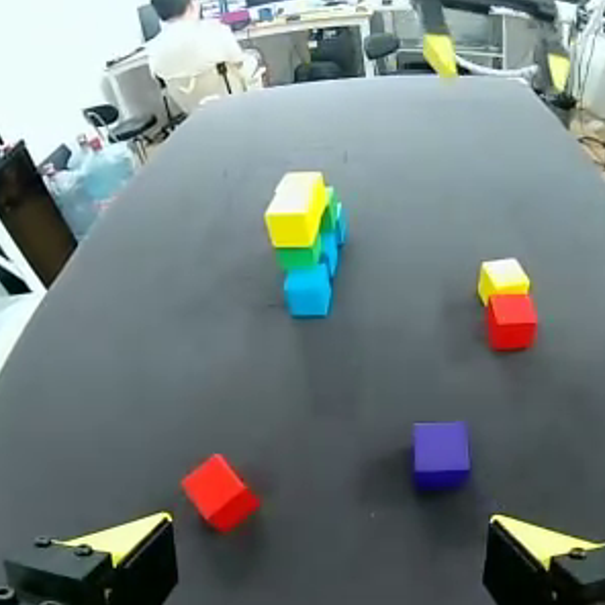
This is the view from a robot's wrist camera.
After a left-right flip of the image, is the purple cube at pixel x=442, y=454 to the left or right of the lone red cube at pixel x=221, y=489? left
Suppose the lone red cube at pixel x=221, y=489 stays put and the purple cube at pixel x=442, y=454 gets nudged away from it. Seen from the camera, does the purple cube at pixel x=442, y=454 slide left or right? right
